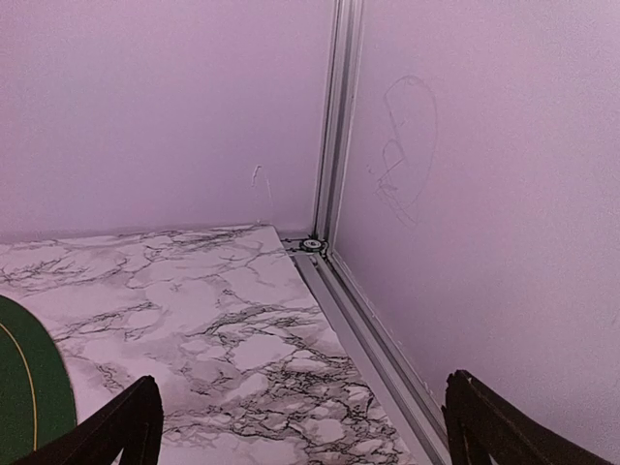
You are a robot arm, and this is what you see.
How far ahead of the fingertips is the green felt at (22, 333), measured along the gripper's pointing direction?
11.3 cm
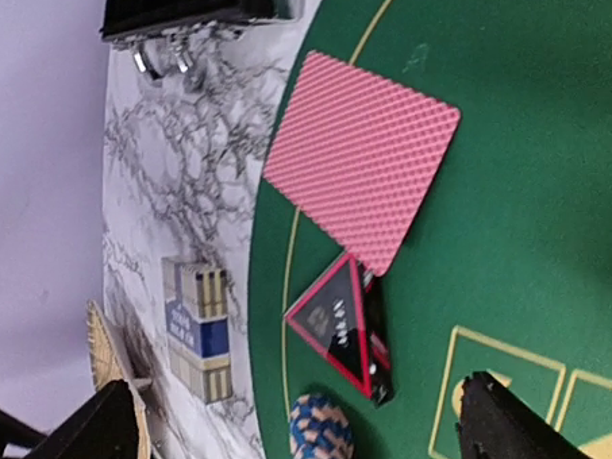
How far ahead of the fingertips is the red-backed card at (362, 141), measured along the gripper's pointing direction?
10.1 cm
